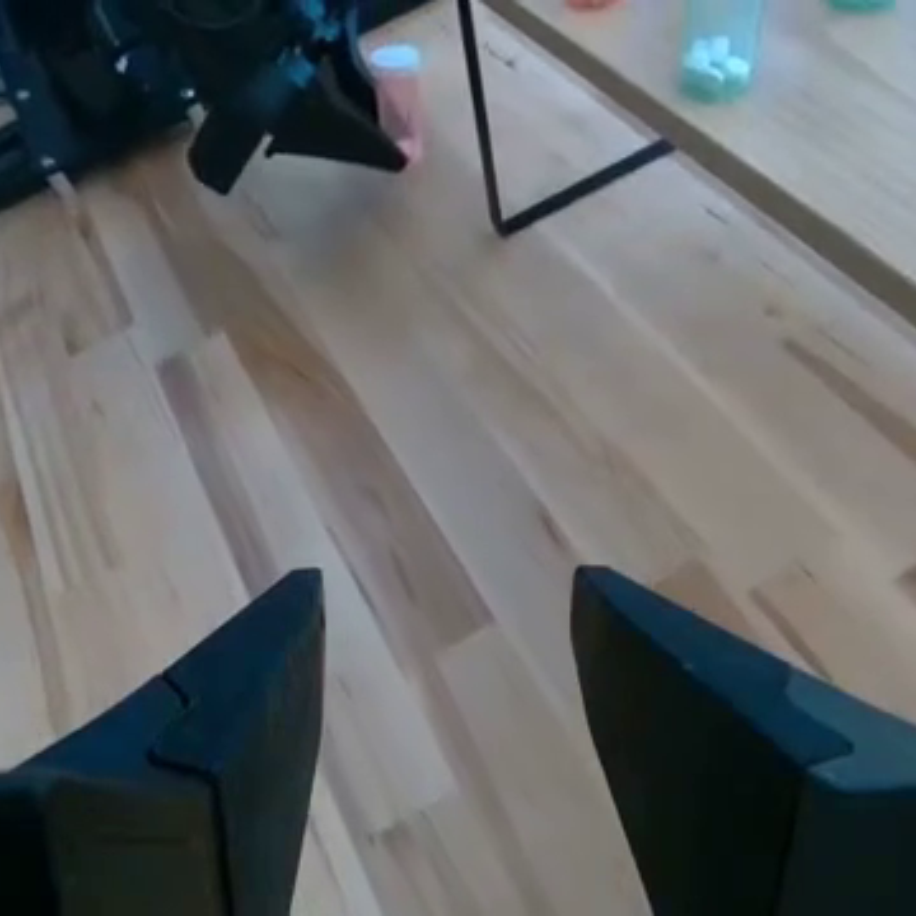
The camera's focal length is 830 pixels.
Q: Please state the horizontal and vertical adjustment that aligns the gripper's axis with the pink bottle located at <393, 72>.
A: 1 cm to the left; 10 cm up.
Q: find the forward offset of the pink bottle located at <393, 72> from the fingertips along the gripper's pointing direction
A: 43 cm.
